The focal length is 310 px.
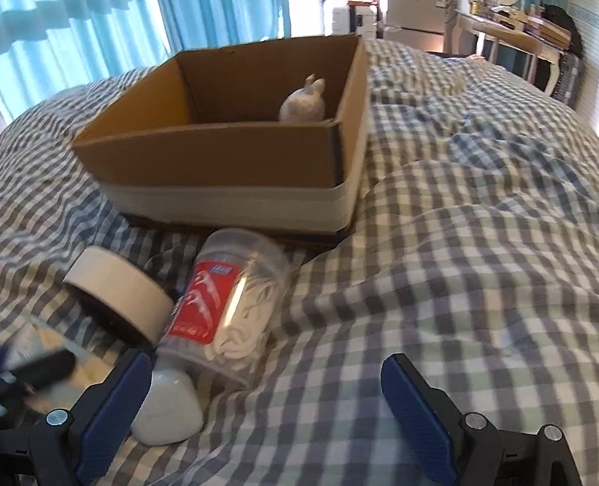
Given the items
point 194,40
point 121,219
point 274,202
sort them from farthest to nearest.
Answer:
point 194,40
point 121,219
point 274,202

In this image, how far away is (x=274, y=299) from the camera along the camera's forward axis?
191mm

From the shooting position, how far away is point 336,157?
0.546 feet

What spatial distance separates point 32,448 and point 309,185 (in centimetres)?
17.9

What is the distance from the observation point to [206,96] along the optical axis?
0.346 m

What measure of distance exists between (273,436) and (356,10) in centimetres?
193.1

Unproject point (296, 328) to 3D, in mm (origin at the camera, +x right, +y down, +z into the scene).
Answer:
(-2, 54, 191)

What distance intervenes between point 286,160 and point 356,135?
0.064 m

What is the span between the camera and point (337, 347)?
0.158 meters

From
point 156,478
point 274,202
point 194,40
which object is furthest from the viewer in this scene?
point 194,40

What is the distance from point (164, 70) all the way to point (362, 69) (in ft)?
0.715

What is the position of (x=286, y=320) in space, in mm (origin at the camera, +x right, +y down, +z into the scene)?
(-8, 50, 196)

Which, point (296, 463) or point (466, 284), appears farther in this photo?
point (466, 284)

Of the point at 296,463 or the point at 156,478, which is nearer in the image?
the point at 296,463

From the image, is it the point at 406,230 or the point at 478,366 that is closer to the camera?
the point at 478,366

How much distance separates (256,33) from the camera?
1.913 meters

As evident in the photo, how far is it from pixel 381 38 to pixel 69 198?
189.7 cm

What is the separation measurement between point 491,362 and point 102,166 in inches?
11.08

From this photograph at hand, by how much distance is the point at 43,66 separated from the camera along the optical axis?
780 millimetres

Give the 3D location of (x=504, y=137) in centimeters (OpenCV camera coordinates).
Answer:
(23.6, -12.3, 28.6)

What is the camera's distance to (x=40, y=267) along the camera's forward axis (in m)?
0.201

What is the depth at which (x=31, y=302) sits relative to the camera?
0.601ft

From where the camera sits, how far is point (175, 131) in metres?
0.171
